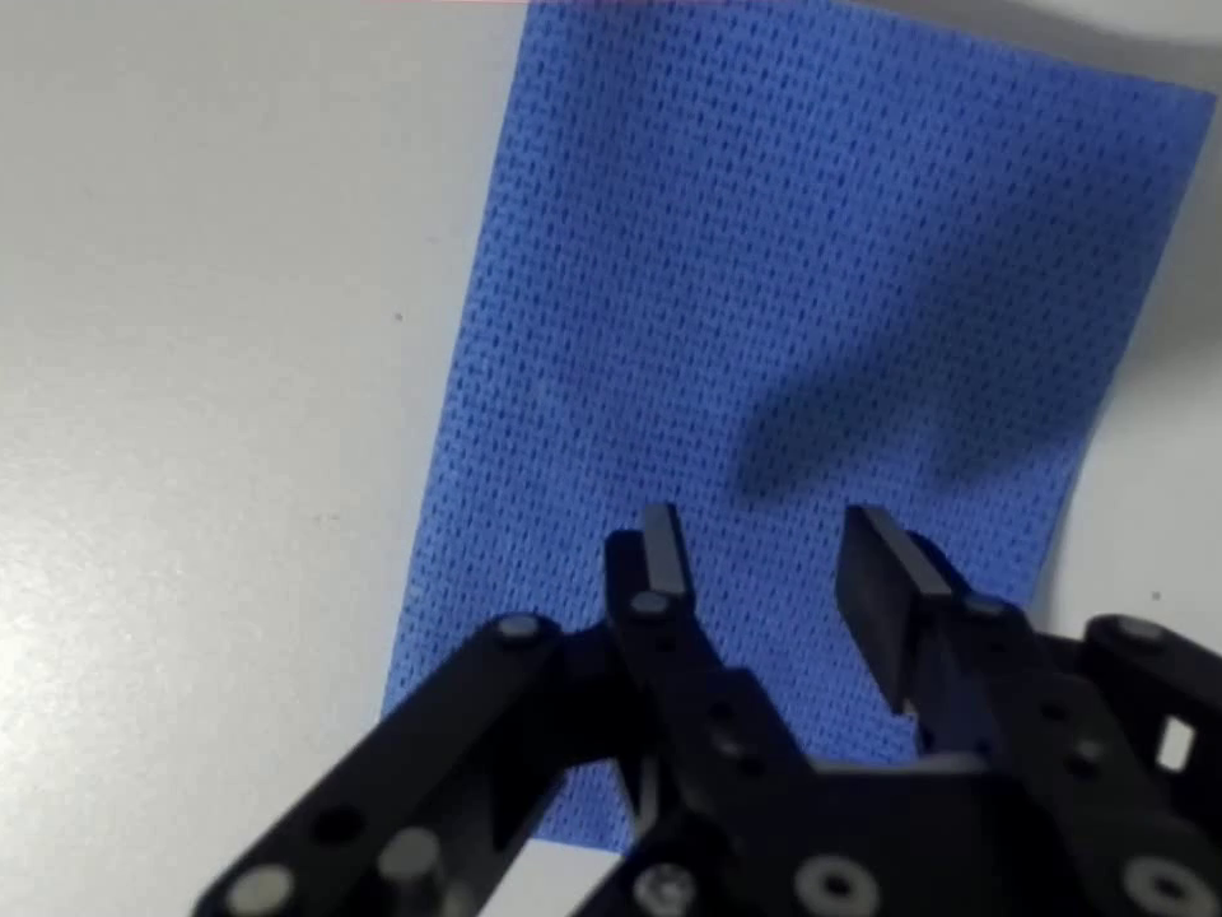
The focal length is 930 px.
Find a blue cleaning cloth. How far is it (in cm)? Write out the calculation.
Location: (834, 201)
Edges: (462, 321), (1080, 452)
Apparent span = sqrt((1080 - 462)^2 + (452 - 321)^2) = 632 px
True span: about 13.3 cm
Distance from the camera = focal length * true span / apparent span = 930 * 13.3 / 632 = 19.6 cm
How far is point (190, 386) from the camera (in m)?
0.200
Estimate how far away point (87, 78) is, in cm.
18.4
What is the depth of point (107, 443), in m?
0.203
